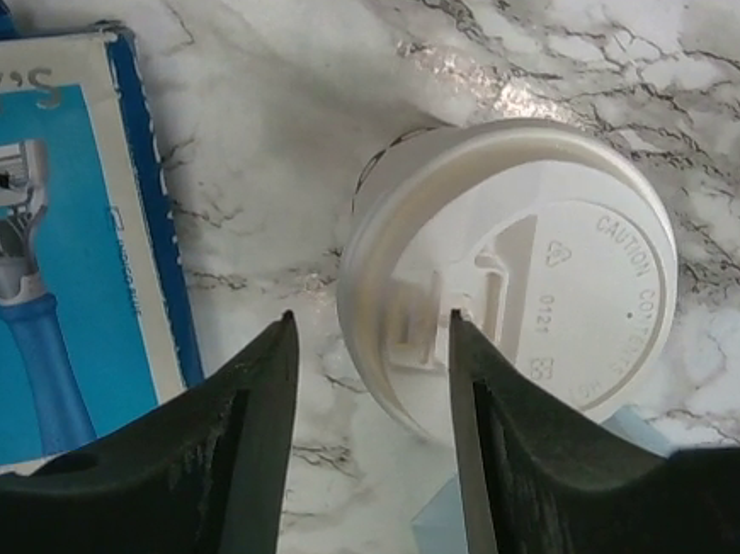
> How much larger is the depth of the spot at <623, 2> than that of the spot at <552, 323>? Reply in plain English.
Approximately 8.9 centimetres.
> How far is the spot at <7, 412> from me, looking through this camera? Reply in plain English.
Approximately 24.9 centimetres.
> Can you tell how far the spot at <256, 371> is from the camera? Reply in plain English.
I'd estimate 11.3 centimetres.
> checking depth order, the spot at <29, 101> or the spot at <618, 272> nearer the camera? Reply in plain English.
That would be the spot at <618, 272>.
